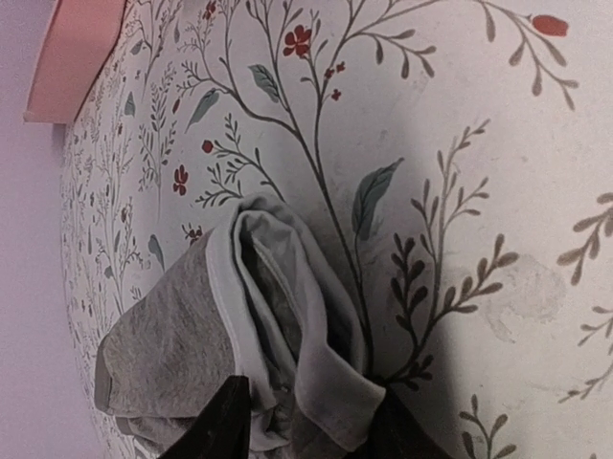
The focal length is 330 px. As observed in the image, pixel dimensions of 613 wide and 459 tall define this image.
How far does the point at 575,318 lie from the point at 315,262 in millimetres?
78

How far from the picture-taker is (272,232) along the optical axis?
10.9 centimetres

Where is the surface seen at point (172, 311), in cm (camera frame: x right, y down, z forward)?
(-6.2, 4.1, 14.2)

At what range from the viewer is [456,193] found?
0.08 meters

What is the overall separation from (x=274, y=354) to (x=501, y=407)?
2.88 inches

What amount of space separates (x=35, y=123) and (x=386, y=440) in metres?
0.65

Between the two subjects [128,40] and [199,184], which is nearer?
[199,184]

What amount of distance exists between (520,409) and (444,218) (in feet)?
0.19

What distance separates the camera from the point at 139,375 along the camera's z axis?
0.506 feet

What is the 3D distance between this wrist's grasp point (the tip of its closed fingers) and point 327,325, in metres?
0.02

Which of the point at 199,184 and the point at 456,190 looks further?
the point at 199,184

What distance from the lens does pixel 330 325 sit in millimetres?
99

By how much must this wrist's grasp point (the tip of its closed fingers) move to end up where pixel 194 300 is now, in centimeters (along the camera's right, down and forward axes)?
(-4.7, -1.9, 3.9)

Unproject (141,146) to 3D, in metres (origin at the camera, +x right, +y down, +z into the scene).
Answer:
(-0.115, -0.055, 0.206)

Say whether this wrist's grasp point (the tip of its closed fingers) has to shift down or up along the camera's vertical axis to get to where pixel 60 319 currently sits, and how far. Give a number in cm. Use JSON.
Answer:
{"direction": "down", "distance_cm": 10.0}

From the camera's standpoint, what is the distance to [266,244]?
0.11m

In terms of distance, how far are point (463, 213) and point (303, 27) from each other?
0.09 meters

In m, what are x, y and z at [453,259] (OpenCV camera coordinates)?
(0.040, 0.009, 0.081)

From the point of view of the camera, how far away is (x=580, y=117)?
0.06 meters

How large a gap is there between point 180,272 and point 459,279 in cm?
11.8

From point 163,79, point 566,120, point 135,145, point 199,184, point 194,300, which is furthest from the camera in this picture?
point 135,145

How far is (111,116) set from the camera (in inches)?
10.35

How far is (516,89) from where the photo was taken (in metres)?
0.07

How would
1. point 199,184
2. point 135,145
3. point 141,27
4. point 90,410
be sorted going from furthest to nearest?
point 90,410 > point 141,27 > point 135,145 > point 199,184

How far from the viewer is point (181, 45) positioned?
17.8 cm

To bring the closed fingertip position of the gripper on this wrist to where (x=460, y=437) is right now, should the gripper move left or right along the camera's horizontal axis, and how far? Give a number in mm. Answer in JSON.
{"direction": "right", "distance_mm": 46}

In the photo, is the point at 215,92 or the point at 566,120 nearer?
the point at 566,120
